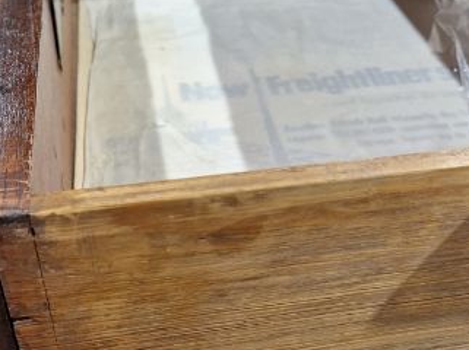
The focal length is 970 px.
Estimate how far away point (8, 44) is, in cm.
62.9
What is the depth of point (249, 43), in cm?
88.6
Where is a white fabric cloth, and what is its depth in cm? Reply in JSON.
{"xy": [257, 57], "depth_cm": 86.7}
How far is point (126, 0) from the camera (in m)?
0.93
